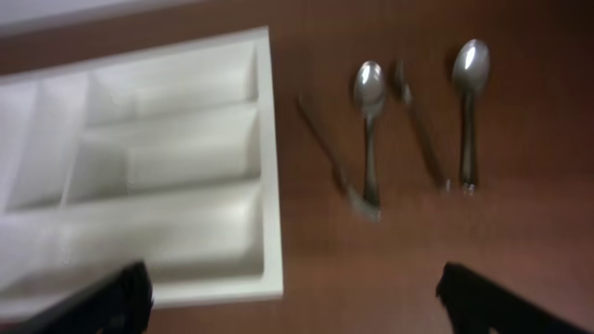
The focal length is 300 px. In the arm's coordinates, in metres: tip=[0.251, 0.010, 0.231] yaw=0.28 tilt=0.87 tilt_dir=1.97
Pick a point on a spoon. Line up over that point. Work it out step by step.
Spoon: at (369, 83)
Spot straight below the gripper: (326, 295)
Error right in the picture ≈ 0.067 m
Error up in the picture ≈ 0.253 m
Picture right, in the arm's axes = (cos(yaw), sin(yaw)) = (cos(0.28), sin(0.28)) = (0.961, 0.276)
Picture up, in the arm's axes = (-sin(yaw), cos(yaw)) = (-0.276, 0.961)
Move = error right × picture right + error up × picture up = 0.067 × (0.961, 0.276) + 0.253 × (-0.276, 0.961) = (-0.005, 0.262) m
Goal = tip + move = (0.251, 0.010) + (-0.005, 0.262) = (0.246, 0.272) m
Distance to move = √((-0.005)² + 0.262²) = 0.262 m
Lined up before the move (within 0.02 m)? 0.262 ≥ 0.02, so no
